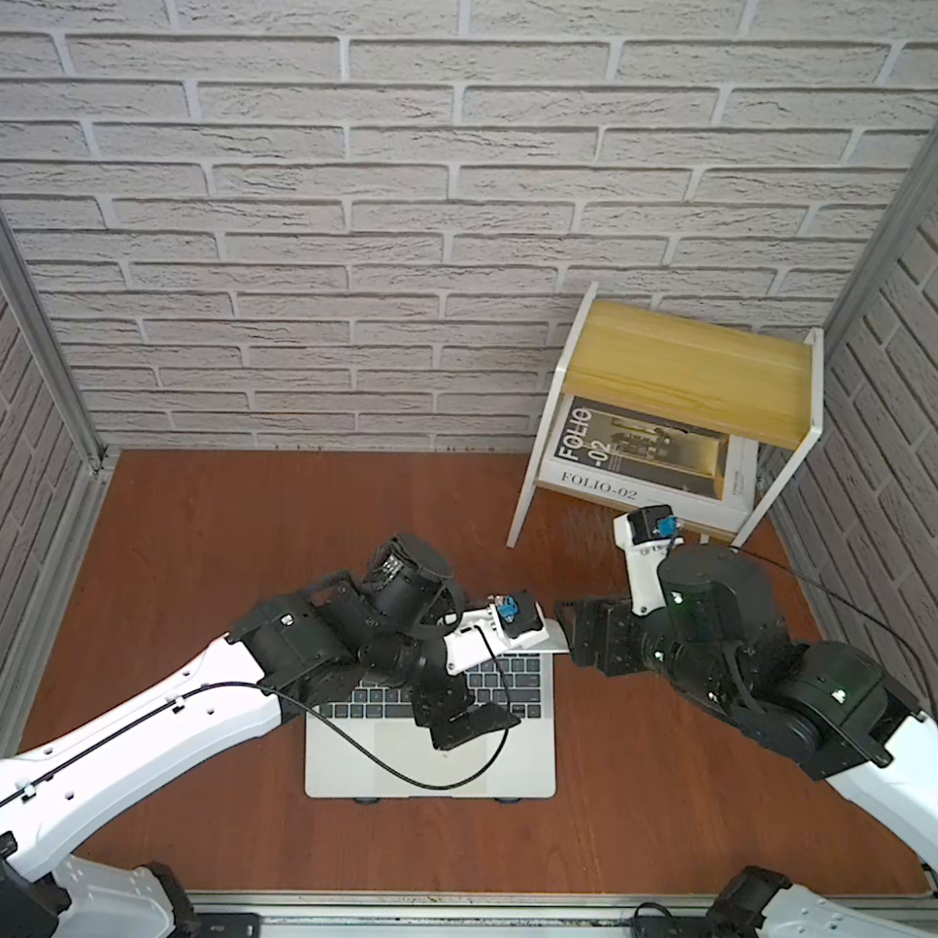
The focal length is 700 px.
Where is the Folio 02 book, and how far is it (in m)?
(605, 448), 0.962 m
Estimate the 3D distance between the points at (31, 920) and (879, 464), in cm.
109.7
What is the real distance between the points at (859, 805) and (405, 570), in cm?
33.8
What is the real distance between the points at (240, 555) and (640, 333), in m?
0.654
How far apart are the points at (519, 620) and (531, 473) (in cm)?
42.5
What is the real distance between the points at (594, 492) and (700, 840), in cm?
44.3
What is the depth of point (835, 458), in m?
1.080
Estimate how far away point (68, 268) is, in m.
0.998
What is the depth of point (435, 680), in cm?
60.1
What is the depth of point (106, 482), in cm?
120.2
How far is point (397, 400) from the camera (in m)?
1.181
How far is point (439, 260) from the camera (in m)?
0.987
